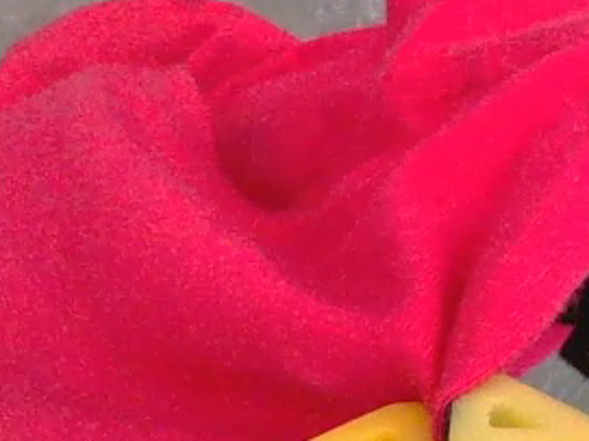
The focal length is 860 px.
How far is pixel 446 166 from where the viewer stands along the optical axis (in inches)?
4.32

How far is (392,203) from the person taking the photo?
0.358 ft

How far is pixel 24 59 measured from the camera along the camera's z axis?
313 millimetres

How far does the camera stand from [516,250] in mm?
98

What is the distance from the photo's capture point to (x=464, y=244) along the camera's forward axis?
0.348 feet

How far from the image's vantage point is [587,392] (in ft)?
1.258

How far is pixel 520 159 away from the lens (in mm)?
109
